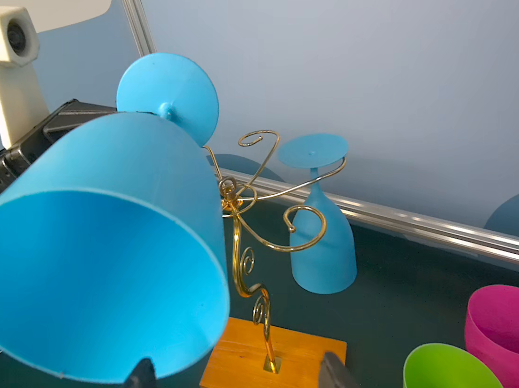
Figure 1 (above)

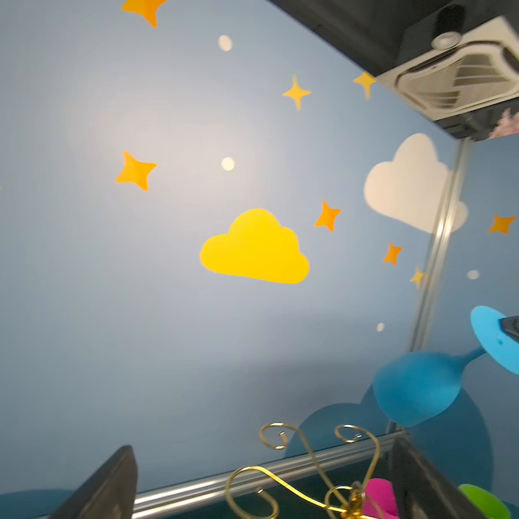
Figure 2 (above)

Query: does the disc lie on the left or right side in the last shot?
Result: right
